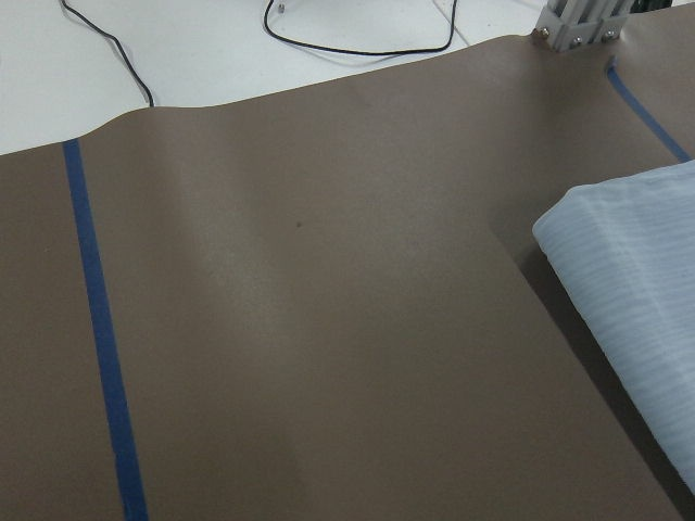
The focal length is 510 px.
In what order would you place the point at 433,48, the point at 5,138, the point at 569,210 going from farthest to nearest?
the point at 433,48 > the point at 5,138 > the point at 569,210

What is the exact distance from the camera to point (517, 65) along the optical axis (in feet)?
1.31

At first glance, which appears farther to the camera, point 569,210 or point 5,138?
point 5,138

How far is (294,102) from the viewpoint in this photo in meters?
0.36

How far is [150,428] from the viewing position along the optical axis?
245 millimetres

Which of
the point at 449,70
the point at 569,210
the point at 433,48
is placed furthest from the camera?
the point at 433,48

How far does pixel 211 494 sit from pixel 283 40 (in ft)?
1.60

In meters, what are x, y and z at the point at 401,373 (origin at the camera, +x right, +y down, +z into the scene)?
(0.028, 0.058, 0.267)

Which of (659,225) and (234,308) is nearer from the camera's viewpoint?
(234,308)

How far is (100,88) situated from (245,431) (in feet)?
1.38

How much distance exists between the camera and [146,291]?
0.28 meters

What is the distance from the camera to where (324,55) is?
0.56m

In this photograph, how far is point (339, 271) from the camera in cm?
29.6

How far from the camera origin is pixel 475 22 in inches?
23.80

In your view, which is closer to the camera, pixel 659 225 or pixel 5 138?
pixel 659 225

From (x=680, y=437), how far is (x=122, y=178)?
13.47 inches

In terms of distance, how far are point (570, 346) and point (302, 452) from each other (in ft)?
0.52

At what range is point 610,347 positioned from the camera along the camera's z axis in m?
0.27

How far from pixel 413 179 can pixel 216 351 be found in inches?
6.56

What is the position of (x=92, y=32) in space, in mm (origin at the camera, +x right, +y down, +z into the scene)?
(-281, -256, 555)

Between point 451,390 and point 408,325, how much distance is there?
4.1 cm

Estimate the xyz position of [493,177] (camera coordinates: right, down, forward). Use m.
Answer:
(0.098, -0.058, 0.341)

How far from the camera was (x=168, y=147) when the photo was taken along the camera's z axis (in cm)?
33.5
